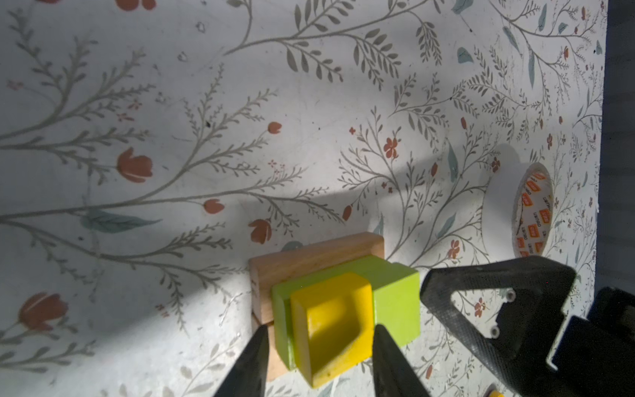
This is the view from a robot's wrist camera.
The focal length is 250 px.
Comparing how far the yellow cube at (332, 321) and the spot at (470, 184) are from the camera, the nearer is the yellow cube at (332, 321).
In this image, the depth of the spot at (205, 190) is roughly 11 cm.
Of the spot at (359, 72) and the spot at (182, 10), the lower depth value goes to the spot at (182, 10).
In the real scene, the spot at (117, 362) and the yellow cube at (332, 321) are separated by 8 cm, point to point.
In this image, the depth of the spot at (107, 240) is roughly 9 cm.
